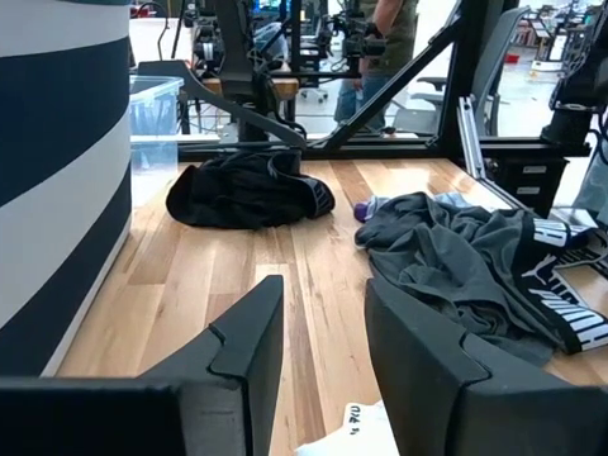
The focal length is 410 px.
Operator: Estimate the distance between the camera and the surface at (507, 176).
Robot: 0.863 m
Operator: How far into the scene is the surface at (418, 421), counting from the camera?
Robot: 0.073 m
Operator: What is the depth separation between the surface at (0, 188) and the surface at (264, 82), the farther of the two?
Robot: 0.479 m
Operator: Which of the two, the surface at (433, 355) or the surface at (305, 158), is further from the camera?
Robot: the surface at (305, 158)
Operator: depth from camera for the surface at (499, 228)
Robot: 0.460 m
